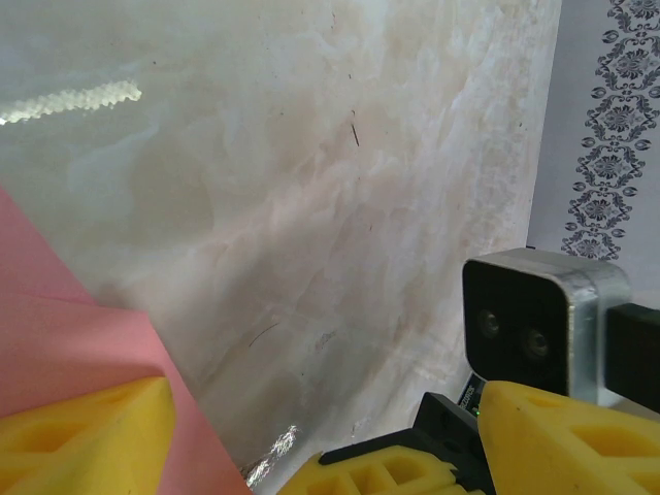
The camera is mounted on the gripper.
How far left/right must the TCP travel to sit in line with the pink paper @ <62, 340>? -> Left by 2.0 in.
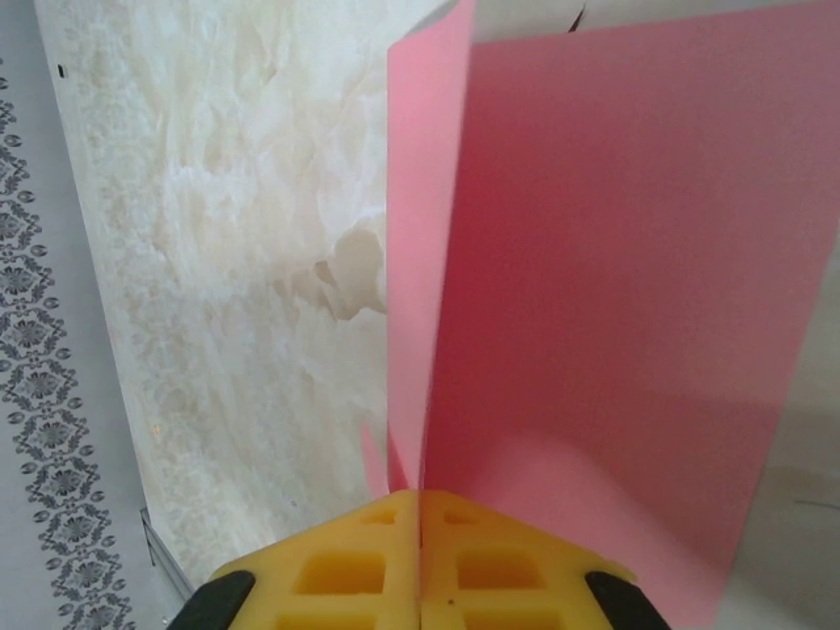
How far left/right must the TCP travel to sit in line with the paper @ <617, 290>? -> Right by 1.3 in.
